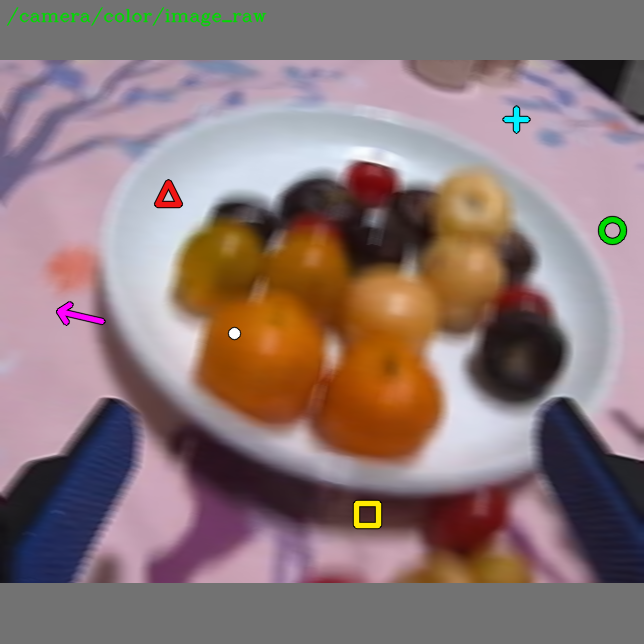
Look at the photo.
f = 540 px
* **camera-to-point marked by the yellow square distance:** 7.9 in
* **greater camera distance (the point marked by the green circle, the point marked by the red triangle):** the point marked by the green circle
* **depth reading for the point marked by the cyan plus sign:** 18.1 in
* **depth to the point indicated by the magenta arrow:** 9.1 in
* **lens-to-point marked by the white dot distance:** 7.3 in
